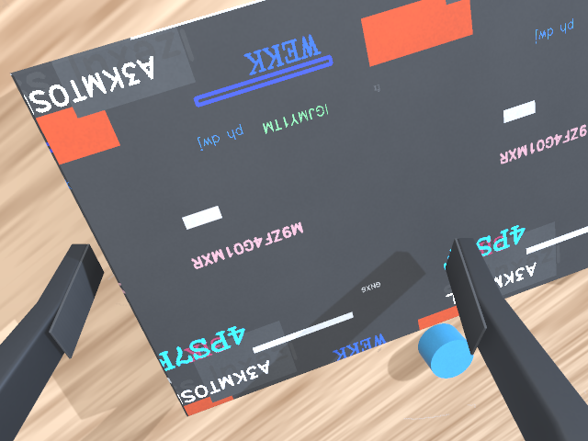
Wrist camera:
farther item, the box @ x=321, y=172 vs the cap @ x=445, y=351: The cap
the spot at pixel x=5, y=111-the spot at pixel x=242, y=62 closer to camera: The spot at pixel x=242, y=62
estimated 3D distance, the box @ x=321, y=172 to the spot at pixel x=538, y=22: 70 mm
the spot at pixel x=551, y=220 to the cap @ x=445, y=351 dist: 74 mm
